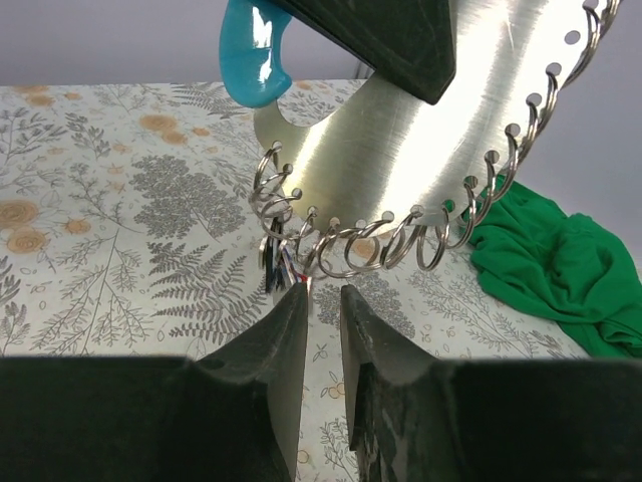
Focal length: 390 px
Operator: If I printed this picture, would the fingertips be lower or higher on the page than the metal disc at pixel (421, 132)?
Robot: lower
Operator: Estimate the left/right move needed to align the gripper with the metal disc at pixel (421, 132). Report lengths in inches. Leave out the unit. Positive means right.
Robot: 1.2
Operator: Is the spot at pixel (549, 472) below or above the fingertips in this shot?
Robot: below
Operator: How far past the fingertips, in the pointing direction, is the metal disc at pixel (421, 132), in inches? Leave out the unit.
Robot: 0.9
